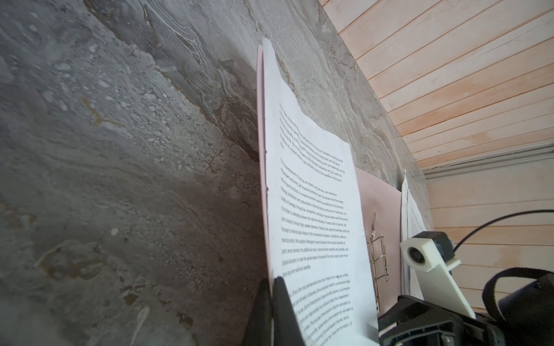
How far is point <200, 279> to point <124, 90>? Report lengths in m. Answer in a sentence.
The straight-line distance between point <200, 279> and point <124, 90> is 0.118 m.
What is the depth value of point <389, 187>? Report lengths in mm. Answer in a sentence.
Point <389, 187> sits 421 mm from the camera.
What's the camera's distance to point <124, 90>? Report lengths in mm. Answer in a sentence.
The z-distance from the camera to point <124, 90> is 116 mm.
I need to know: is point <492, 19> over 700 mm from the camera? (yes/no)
No.
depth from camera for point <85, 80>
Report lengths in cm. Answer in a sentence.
The camera sees point <85, 80> at a depth of 10.4 cm.
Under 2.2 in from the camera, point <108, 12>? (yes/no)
No.
